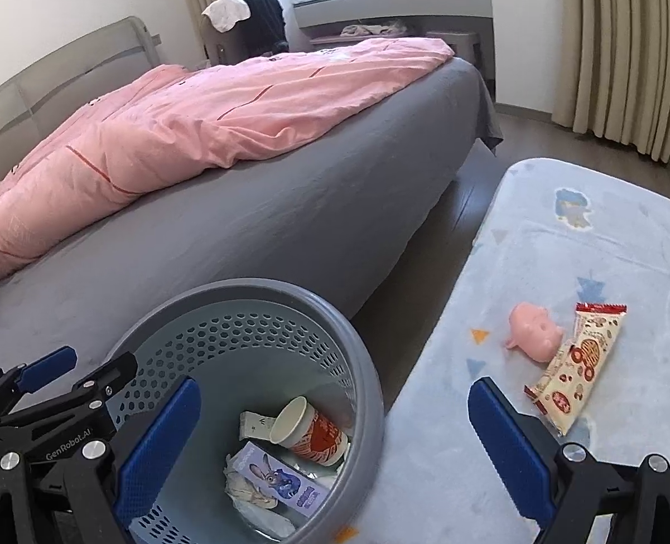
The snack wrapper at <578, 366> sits 7.1 inches from the camera.
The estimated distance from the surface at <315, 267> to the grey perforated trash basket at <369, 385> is 10.9 inches.
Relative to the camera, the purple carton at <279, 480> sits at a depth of 13.9 inches.
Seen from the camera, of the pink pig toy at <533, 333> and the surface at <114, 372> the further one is the pink pig toy at <533, 333>.
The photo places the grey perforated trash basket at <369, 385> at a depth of 8.5 inches.
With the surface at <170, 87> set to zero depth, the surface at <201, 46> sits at 36.0 inches.
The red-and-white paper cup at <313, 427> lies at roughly 14.8 inches from the camera.
